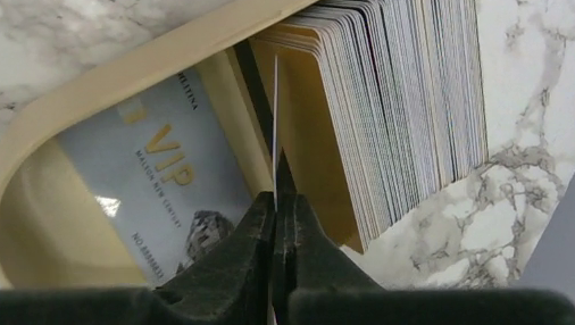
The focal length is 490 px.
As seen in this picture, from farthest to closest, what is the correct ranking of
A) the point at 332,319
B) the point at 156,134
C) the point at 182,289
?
the point at 156,134 > the point at 182,289 > the point at 332,319

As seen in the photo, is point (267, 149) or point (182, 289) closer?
point (182, 289)

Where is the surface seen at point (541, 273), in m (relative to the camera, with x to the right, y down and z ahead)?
(0.209, 0.091, 0.400)

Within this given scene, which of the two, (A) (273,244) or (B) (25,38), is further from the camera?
(B) (25,38)

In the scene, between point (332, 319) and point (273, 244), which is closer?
point (332, 319)

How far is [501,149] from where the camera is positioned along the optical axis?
309mm

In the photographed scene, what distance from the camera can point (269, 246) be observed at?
0.335ft

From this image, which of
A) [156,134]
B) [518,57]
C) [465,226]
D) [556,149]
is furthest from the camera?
[556,149]

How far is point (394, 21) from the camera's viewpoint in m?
0.155

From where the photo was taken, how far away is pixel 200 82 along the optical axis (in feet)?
0.610

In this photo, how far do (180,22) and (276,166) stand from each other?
0.064m

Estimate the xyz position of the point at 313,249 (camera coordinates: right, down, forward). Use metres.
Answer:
(0.005, 0.017, 0.098)

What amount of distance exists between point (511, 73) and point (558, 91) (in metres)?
0.056

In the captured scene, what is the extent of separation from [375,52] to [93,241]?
0.125 meters

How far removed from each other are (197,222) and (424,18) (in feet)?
0.393

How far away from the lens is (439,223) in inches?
11.95

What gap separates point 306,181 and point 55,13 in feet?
0.337

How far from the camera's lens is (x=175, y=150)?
19.1 cm

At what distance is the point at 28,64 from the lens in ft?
0.527

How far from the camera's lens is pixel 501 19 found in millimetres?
266

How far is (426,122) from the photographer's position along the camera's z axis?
177 millimetres

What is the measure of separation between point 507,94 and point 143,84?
0.761 feet

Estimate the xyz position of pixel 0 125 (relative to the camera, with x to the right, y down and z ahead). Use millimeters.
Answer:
(-94, -12, 163)
